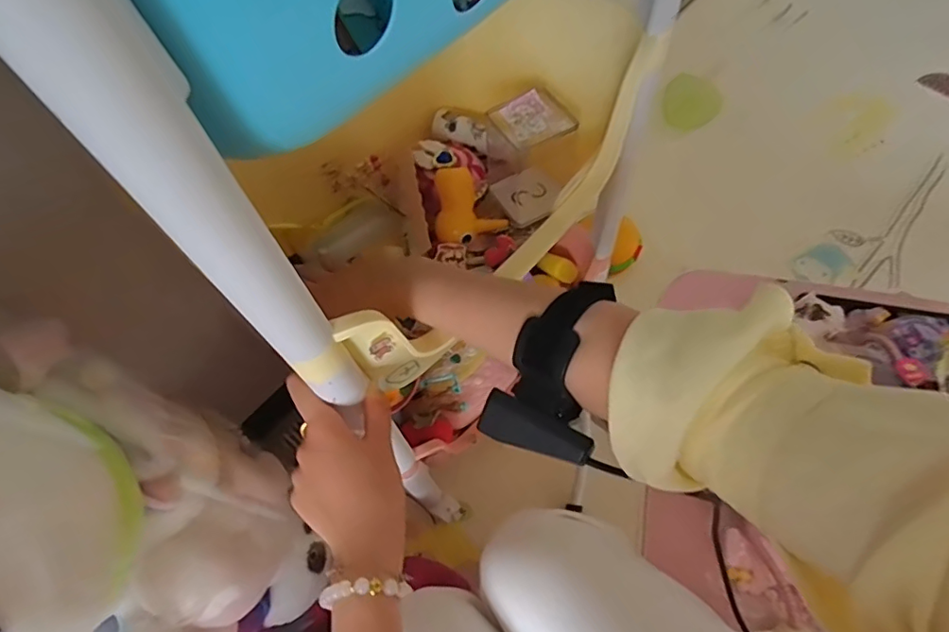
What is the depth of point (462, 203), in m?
0.523
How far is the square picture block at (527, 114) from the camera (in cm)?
48.7
